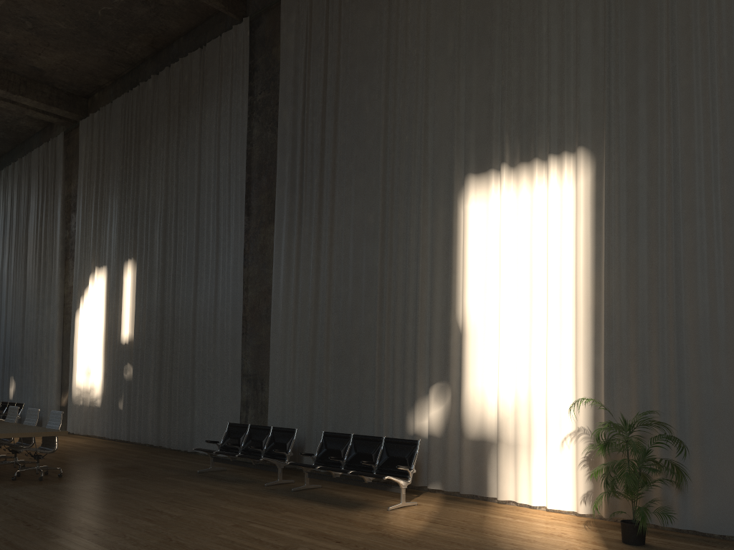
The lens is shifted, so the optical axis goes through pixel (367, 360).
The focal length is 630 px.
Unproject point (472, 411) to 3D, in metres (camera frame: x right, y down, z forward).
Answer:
(1.42, 0.69, 8.46)

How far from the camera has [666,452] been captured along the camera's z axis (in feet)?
22.3

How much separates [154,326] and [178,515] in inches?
316

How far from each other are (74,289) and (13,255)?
5.04m

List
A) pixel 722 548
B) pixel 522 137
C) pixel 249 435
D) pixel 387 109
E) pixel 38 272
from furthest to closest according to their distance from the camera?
pixel 38 272 > pixel 249 435 > pixel 387 109 > pixel 522 137 > pixel 722 548

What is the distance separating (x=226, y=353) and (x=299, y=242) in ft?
9.27

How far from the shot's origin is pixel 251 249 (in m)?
12.2

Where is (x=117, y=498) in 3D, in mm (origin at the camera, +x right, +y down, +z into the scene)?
(-3194, 1780, 8078)

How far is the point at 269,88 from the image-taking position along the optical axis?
12.0m

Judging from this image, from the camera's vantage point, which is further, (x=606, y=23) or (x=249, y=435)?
(x=249, y=435)

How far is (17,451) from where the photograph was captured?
1026cm

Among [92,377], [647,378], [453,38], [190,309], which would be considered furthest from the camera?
[92,377]

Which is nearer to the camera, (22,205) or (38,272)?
(38,272)

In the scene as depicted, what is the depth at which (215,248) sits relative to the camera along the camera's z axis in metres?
12.7

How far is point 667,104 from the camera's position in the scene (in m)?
6.95

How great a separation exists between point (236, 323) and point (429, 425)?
501 cm

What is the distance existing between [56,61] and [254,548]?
14.9 metres

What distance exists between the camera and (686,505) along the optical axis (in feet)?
21.8

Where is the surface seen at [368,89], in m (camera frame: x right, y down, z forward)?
(0.02, -4.31, 10.04)

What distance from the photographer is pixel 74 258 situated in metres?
17.3

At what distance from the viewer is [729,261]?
6.45m

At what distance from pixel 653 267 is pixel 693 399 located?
59.1 inches
